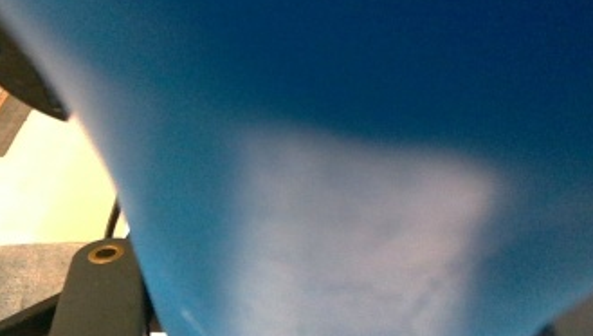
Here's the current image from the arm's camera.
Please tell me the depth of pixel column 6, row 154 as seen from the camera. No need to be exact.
About 107 centimeters
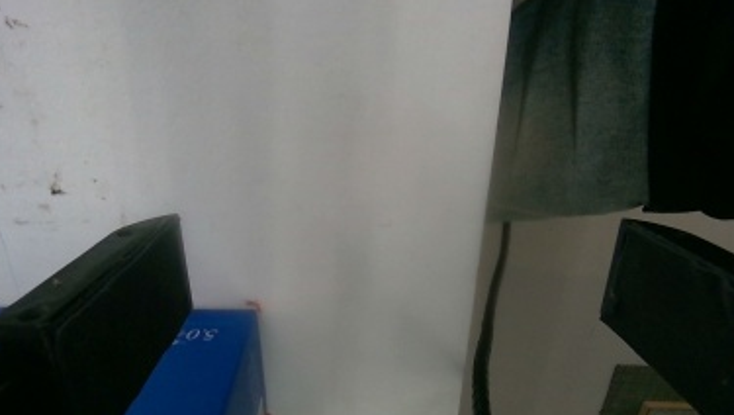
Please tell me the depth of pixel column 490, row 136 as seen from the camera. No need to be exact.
About 25 centimeters
